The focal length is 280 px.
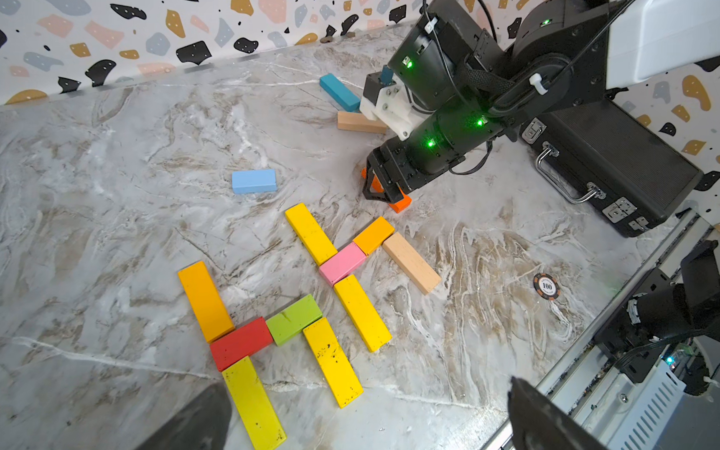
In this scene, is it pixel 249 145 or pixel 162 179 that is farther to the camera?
pixel 249 145

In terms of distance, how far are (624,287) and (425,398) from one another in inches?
14.79

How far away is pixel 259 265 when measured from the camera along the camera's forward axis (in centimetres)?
36.7

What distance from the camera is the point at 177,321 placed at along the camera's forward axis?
32.3 centimetres

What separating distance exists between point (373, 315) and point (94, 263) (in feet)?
1.106

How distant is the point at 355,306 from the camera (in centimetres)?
34.4

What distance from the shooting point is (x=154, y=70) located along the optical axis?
519mm

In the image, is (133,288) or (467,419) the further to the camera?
(133,288)

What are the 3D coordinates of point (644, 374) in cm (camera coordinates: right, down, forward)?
(38.0, 18.7, 35.7)

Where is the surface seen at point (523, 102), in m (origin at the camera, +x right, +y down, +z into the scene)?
(0.132, -0.092, 0.226)

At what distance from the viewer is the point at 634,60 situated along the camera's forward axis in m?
0.190

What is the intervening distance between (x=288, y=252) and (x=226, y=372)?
148 mm

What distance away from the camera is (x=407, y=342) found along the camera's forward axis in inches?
13.62

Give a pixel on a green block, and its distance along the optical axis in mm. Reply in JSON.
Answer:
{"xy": [293, 319], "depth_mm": 329}

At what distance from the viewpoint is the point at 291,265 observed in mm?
374

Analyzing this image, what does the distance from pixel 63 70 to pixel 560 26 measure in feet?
2.159

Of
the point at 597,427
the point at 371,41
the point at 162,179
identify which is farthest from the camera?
the point at 371,41

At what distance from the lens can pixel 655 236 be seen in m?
0.495
